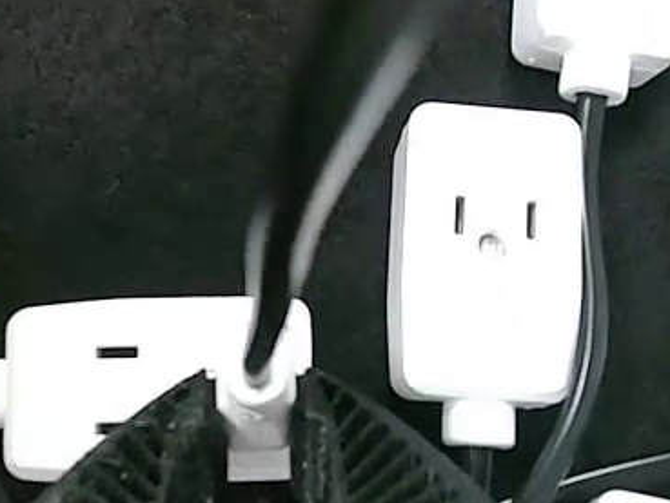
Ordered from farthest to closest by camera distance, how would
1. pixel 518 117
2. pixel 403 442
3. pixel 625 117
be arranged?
pixel 625 117, pixel 518 117, pixel 403 442

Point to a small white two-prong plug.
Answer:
[255, 394]

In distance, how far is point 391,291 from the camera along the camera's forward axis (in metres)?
0.130

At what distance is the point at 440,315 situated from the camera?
0.406 ft

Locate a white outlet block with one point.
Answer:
[89,387]

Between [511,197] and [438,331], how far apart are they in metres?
0.024

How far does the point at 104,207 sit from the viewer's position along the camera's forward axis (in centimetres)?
14.0

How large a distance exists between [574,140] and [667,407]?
51mm

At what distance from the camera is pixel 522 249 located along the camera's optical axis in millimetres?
126

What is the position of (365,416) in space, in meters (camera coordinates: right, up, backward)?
(0.004, -0.024, -0.116)

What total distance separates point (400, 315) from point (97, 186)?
57 millimetres

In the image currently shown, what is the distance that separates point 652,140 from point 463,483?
8.1 centimetres

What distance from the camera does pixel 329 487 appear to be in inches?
4.23

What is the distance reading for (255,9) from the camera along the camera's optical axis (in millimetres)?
147

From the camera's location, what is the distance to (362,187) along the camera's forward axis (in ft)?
0.468

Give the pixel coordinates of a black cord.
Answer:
(342, 102)

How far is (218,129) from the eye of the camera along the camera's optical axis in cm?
14.3

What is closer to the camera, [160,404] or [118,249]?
[160,404]

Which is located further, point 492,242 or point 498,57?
point 498,57

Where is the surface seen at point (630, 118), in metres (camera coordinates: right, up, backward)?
(0.054, 0.024, -0.151)
